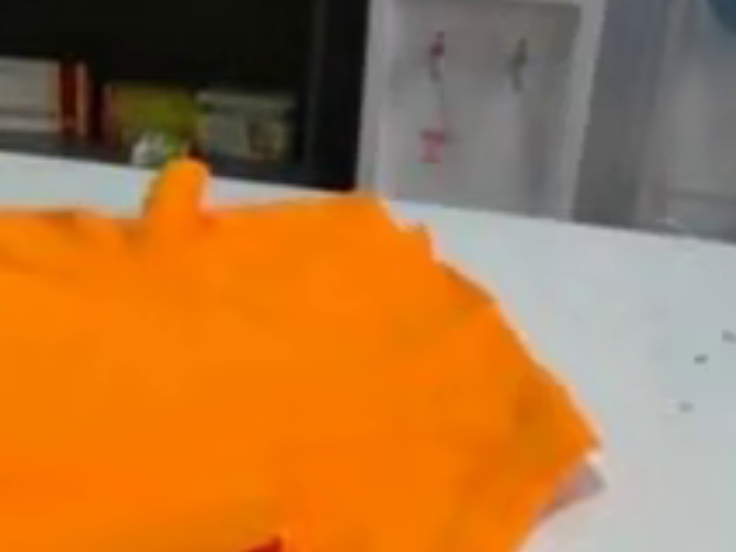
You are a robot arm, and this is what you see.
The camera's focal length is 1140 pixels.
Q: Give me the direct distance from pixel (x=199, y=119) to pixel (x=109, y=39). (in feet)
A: 0.8
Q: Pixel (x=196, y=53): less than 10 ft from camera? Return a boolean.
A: True
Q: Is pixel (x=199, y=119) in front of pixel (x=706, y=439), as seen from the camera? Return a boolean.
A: False
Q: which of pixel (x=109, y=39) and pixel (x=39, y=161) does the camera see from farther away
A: pixel (x=109, y=39)
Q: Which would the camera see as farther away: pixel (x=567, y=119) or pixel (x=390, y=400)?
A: pixel (x=567, y=119)
